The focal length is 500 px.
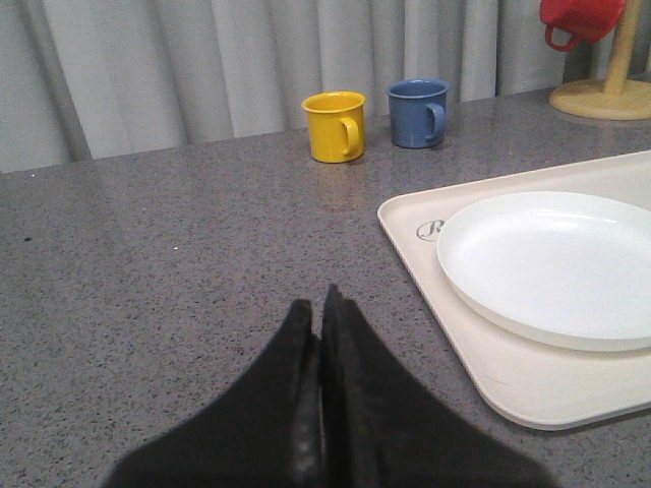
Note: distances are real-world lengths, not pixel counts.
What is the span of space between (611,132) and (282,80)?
1.412 ft

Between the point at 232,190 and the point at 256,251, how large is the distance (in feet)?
0.468

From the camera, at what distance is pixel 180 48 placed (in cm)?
67.0

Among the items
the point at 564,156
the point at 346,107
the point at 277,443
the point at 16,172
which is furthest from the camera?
the point at 16,172

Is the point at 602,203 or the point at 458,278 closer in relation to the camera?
the point at 458,278

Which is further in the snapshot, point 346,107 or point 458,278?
point 346,107

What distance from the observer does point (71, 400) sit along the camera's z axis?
1.050ft

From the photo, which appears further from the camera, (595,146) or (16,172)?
(16,172)

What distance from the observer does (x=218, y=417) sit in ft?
0.227

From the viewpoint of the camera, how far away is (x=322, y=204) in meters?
0.519

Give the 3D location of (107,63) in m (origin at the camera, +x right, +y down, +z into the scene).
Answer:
(-0.282, -0.203, 0.647)

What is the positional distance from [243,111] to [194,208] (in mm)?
225

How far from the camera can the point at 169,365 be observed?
337mm

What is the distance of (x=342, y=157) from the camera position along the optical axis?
606 millimetres

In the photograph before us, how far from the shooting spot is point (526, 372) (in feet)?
0.987

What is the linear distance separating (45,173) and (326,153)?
384 millimetres

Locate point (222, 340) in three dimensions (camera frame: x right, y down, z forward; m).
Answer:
(-0.074, 0.084, 0.354)

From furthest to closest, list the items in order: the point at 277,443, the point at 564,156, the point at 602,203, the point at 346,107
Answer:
the point at 346,107
the point at 564,156
the point at 602,203
the point at 277,443

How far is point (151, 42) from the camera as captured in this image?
0.645 m

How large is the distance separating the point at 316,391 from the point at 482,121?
65.7 centimetres

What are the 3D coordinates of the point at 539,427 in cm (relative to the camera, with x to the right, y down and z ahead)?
(11.2, 10.8, 26.4)

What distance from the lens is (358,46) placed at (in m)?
0.698

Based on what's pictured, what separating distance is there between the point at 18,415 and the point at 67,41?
48.4cm
